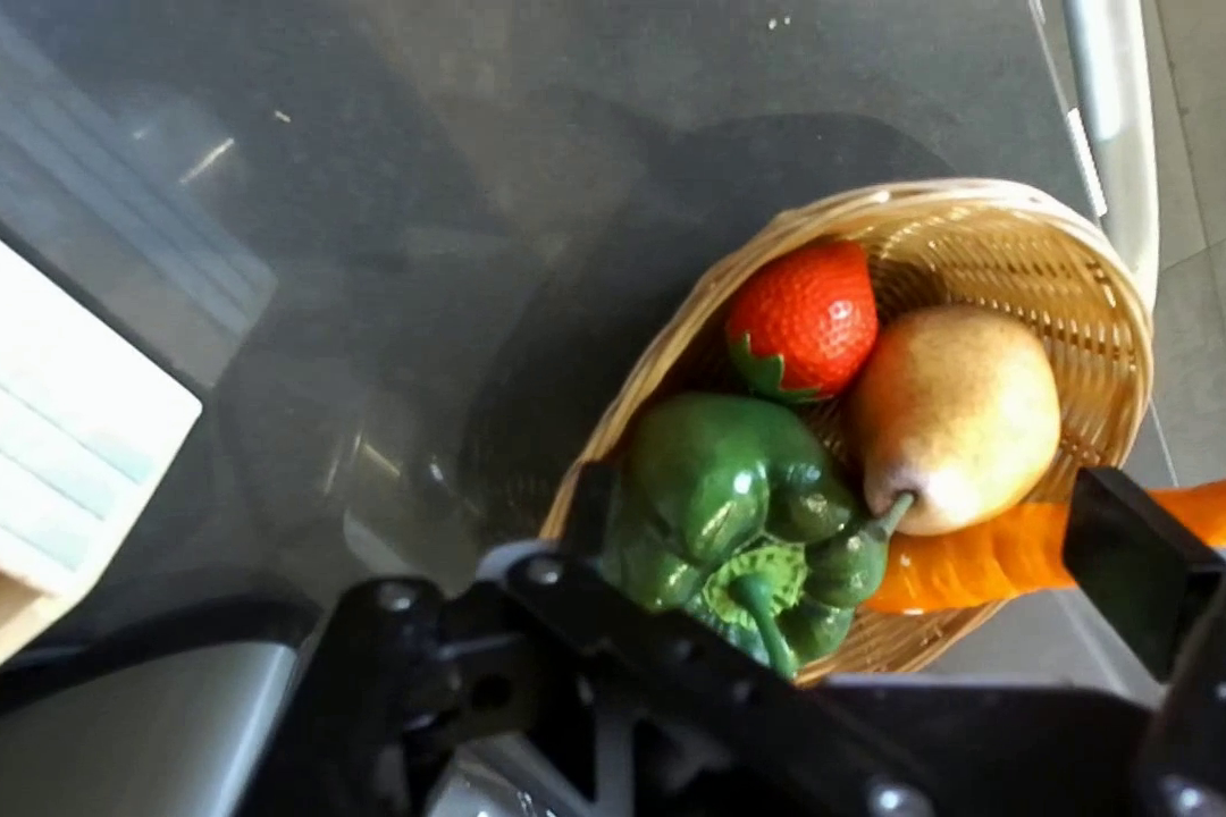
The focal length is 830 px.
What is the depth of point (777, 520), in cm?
22.4
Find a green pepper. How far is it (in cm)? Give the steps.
Location: (746, 540)
Edges: (623, 461), (876, 587)
Span in the image = √((876 − 623)² + (587 − 461)²) = 283 px
Actual span ≈ 8.0 cm
Depth = focal length × actual span / span in the image = 830 × 8.0 / 283 = 23.5 cm
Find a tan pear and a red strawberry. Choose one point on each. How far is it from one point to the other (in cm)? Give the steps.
Tan pear: at (952, 398), depth ≈ 21.8 cm
Red strawberry: at (802, 325), depth ≈ 22.8 cm
Offset across the image ≈ 4.3 cm
Depth offset = 22.8 − 21.8 = 1.0 cm
Total distance = √(offset across the image² + depth offset²) = √(4.3² + 1.0²) = 4.4 cm
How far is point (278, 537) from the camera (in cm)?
31.8
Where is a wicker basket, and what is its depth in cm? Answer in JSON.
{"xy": [973, 239], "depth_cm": 24.0}
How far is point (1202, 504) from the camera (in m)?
0.218
